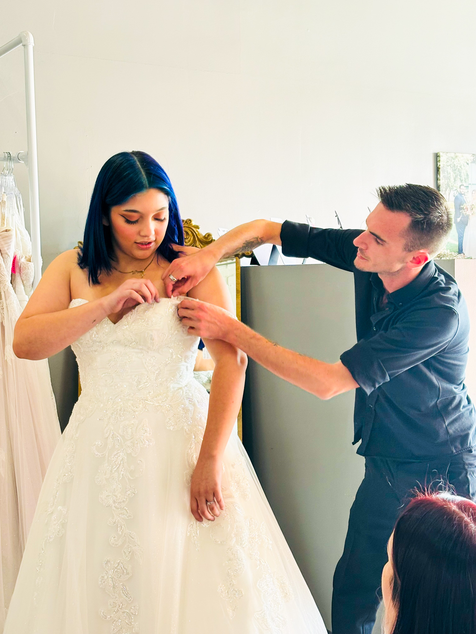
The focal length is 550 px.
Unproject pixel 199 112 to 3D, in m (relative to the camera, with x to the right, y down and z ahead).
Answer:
(-0.18, -0.93, 2.48)

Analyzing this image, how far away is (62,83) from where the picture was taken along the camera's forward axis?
2.25 meters

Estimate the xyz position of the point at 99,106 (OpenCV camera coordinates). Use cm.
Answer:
(-59, -89, 231)

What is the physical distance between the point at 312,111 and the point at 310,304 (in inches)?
47.4

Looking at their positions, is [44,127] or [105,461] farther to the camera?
[44,127]

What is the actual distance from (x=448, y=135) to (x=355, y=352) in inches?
85.1

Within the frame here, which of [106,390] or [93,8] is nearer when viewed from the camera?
[106,390]

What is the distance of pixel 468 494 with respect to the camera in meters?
1.37

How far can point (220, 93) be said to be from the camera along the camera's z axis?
251 centimetres

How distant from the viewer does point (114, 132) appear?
234 centimetres

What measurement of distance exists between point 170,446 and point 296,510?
998mm

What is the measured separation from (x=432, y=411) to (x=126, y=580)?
0.82m

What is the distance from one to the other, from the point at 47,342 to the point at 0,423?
2.31 ft

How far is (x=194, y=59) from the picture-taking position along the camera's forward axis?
2.46 meters

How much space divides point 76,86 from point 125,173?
120 centimetres

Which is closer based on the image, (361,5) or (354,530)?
(354,530)

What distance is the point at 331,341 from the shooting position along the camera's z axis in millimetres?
1929

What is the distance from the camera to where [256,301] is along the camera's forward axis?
2.22m

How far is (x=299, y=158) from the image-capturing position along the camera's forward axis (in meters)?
2.68

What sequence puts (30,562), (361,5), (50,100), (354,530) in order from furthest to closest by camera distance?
(361,5)
(50,100)
(354,530)
(30,562)

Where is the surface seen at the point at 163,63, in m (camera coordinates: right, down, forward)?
(-0.33, -1.12, 2.41)

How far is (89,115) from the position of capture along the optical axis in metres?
2.30

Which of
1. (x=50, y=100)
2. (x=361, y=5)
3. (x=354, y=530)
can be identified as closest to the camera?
(x=354, y=530)
